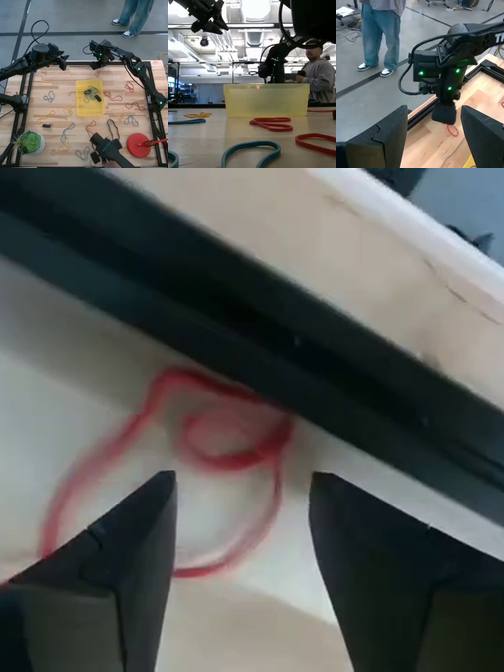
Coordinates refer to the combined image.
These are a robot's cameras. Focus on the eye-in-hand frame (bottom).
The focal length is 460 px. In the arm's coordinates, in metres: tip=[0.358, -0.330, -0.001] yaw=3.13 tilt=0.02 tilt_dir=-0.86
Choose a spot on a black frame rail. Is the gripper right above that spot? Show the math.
Black frame rail: at (350, 378)
Where the gripper would land: (251, 491)
Offset right in the image: about 0.016 m
Offset up in the image: about 0.033 m
Image right, in the arm's axes = (cos(yaw), sin(yaw)) = (cos(3.13), sin(3.13)) = (-1.000, 0.012)
Image up, in the arm's axes = (-sin(yaw), cos(yaw)) = (-0.012, -1.000)
Move = offset right * image right + offset up * image up = 0.016 * (-1.000, 0.012) + 0.033 * (-0.012, -1.000) = (-0.016, -0.033) m
Goal = tip + move = (0.358, -0.330) + (-0.016, -0.033) = (0.342, -0.363) m
Distance to move = sqrt((-0.016)^2 + (-0.033)^2) = 0.037 m
Lined up (within 0.02 m)? 0.037 >= 0.02, so no
